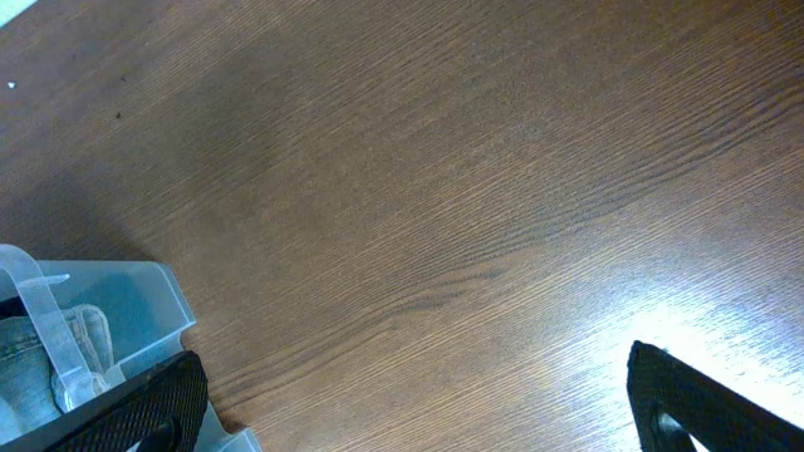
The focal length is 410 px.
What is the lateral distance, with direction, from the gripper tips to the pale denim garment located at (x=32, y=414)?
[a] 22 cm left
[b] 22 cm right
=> a
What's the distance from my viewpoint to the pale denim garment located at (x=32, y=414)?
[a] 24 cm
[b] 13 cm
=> a
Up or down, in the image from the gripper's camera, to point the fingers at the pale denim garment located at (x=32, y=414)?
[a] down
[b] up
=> a
